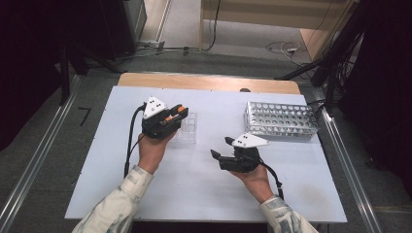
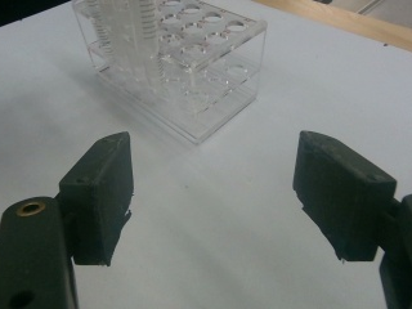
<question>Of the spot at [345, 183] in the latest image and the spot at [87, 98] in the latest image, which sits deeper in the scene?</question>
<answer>the spot at [87, 98] in the latest image</answer>
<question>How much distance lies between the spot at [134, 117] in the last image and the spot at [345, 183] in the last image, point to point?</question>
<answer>about 20.6 cm</answer>
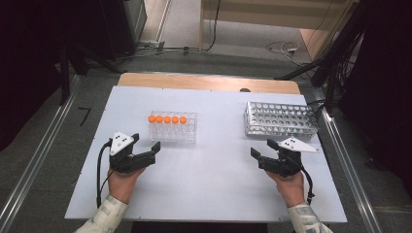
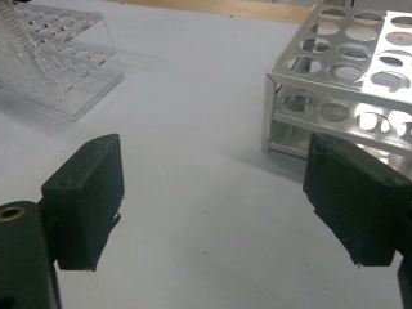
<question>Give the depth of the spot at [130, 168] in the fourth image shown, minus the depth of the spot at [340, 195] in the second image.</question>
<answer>14.7 cm</answer>
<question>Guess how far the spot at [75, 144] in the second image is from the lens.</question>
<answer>about 23.1 cm</answer>
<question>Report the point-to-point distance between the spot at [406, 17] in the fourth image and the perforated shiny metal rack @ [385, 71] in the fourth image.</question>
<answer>about 6.8 cm</answer>
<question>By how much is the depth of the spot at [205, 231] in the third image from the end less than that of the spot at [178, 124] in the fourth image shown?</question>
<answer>7.3 cm</answer>
